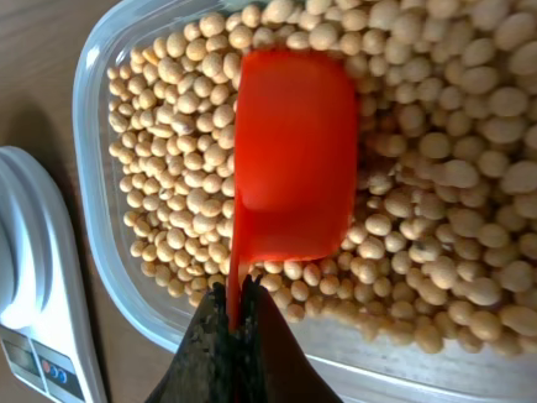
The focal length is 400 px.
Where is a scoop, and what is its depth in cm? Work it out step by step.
Position in the image: (295, 137)
Endpoints: (234, 189), (353, 194)
Apparent size = sqrt((353 - 234)^2 + (194 - 189)^2) = 119 px
True size: about 3.0 cm
Depth = focal length * true size / apparent size = 400 * 3.0 / 119 = 10.1 cm
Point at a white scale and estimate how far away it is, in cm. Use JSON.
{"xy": [43, 322], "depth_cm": 30.9}
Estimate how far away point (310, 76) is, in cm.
10.0
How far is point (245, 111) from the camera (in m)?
0.099
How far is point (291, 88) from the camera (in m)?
0.100
